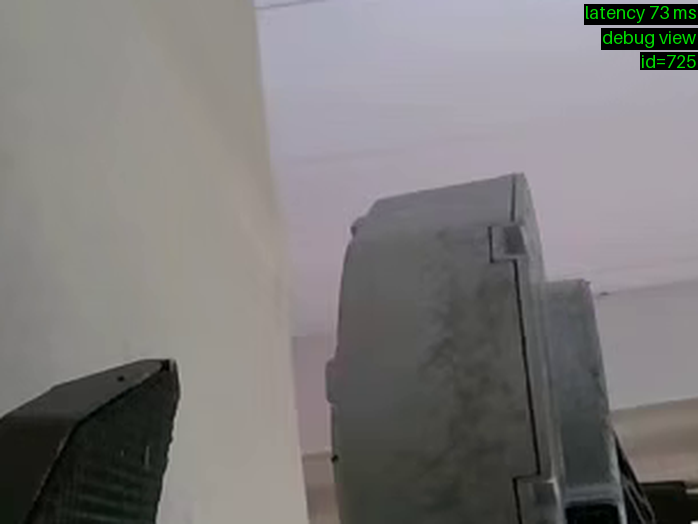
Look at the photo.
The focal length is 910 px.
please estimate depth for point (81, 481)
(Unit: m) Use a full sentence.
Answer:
As far as I can tell, point (81, 481) is 0.076 m from the camera.
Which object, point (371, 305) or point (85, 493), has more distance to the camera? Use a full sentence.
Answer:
Of point (371, 305) and point (85, 493), the more distant from the viewpoint is point (371, 305).
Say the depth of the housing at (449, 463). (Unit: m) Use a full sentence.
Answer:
From where the picture was taken, the housing at (449, 463) is about 0.103 m away.
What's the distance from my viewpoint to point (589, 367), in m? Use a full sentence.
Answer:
The camera sees point (589, 367) at a depth of 0.117 m.
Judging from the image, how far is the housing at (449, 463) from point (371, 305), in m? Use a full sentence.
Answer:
The housing at (449, 463) and point (371, 305) sit about 0.022 m from each other.
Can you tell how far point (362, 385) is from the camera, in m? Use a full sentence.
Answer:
The camera sees point (362, 385) at a depth of 0.108 m.
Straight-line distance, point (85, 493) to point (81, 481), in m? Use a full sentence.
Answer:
Between point (85, 493) and point (81, 481), the distance is 0.001 m.
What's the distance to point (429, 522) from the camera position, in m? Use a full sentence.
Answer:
The scene depth at point (429, 522) is 0.104 m.
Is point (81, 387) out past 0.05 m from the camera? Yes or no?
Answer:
Yes.
